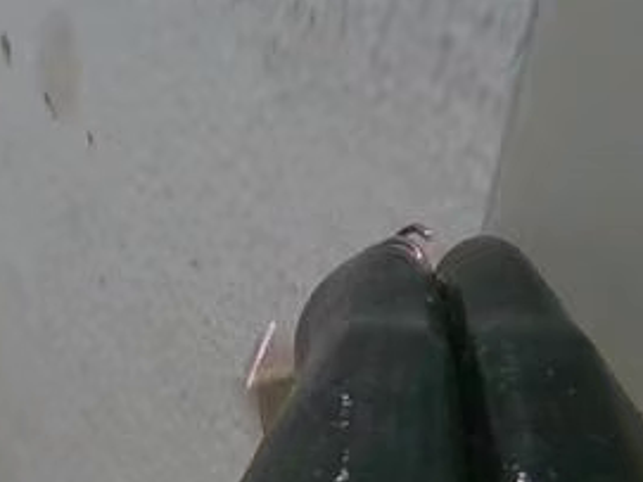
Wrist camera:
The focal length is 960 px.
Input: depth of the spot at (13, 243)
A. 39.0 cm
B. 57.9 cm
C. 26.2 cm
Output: C
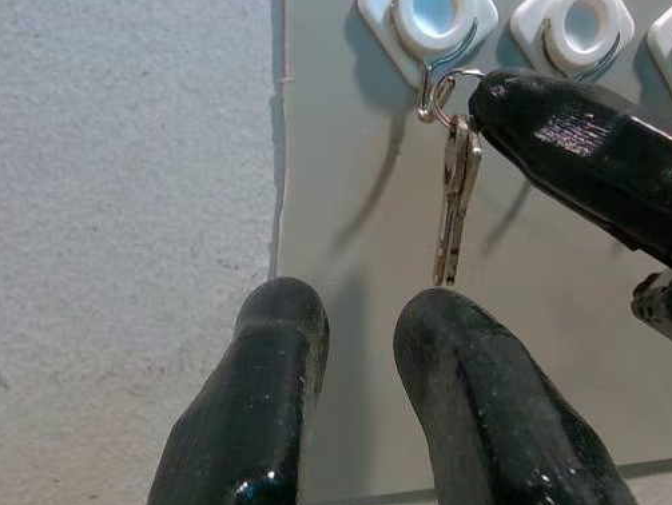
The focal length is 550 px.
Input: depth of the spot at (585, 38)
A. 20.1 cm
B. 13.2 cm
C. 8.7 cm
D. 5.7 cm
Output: A
